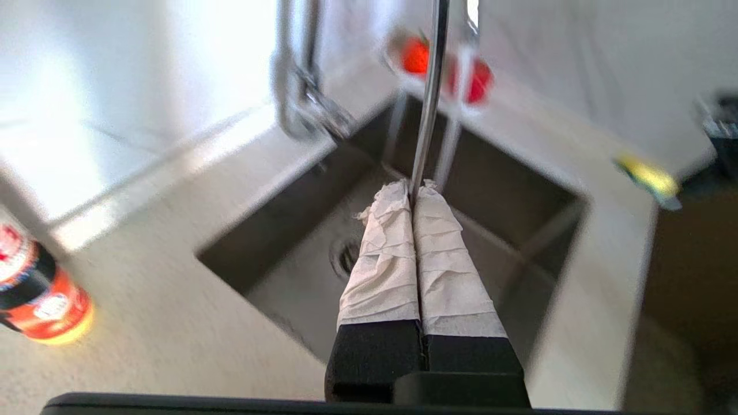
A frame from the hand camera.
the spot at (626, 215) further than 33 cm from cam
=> yes
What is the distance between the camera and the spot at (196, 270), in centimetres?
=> 44.7 cm
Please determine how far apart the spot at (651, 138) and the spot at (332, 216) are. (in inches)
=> 24.6 in
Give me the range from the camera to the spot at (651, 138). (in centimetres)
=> 67.6 cm
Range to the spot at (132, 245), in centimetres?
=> 44.8 cm
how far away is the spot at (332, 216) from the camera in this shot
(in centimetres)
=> 81.9 cm
